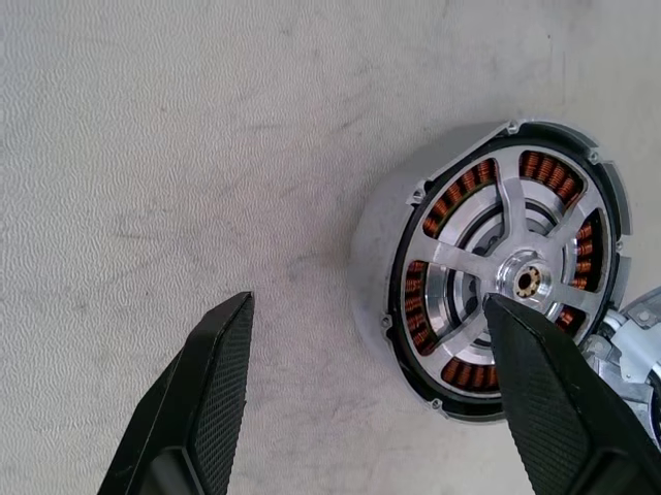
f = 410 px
### Give me the depth of the spoked rotor at (471, 263). [inches] Digits only.
5

### I'm trying to figure out if the spot at pixel (452, 391) or the spot at pixel (70, 17) is closer to the camera. Which?
spot at pixel (70, 17)

### In this image, which is closer: the spot at pixel (179, 74) or the spot at pixel (580, 206)?
spot at pixel (179, 74)

### how far away is the spot at pixel (292, 329) from the camera in this shot
[inches] Digits only.
5

